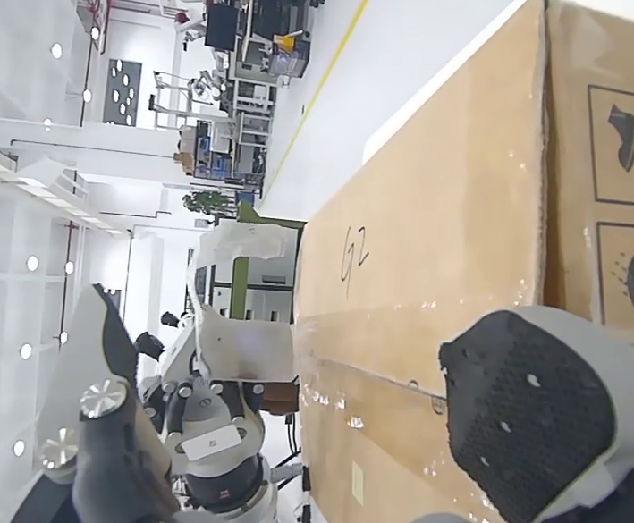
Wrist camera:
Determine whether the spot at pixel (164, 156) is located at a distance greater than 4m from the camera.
yes
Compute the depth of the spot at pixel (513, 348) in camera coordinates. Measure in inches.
about 3.2in
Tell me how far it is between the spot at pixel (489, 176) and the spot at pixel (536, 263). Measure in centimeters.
about 3.5cm
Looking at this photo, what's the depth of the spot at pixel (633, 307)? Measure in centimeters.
about 10.7cm
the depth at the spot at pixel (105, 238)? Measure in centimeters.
about 666.0cm
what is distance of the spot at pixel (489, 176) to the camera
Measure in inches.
about 5.2in
